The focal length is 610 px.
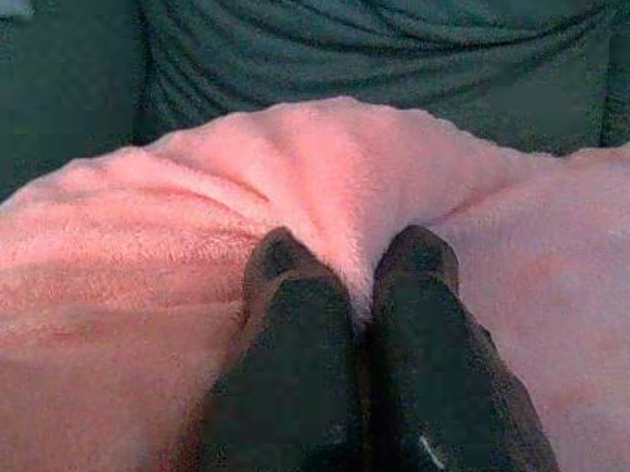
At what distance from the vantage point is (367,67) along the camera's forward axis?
53.3 cm

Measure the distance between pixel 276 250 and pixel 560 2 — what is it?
0.562m

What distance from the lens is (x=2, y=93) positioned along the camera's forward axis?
0.389 m

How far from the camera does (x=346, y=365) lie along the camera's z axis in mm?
63

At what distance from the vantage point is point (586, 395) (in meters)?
0.095

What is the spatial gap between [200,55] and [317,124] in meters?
0.450

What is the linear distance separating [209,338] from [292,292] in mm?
23

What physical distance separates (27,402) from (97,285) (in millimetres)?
43

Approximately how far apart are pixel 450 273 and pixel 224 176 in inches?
2.13

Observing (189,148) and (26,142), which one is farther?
(26,142)

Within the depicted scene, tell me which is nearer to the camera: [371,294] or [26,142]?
[371,294]

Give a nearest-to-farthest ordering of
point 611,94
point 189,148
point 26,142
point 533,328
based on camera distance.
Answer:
point 533,328, point 189,148, point 26,142, point 611,94

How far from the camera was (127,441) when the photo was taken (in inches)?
2.48

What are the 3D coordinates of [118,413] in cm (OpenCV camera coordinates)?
(-2.2, 1.9, 6.6)

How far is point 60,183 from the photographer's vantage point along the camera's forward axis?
0.131 metres

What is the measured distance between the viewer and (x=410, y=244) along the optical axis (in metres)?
0.092

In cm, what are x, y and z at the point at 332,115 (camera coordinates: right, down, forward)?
(0.4, -2.4, 12.1)

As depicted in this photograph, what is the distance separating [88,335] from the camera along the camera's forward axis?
0.271 ft

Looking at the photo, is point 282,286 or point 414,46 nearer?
point 282,286

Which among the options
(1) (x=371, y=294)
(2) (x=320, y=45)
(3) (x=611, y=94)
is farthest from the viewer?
(3) (x=611, y=94)

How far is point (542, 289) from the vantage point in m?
0.112

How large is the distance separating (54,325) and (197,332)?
0.067ft

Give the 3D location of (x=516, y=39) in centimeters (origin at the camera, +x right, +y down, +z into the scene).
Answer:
(18.8, -18.4, 56.0)
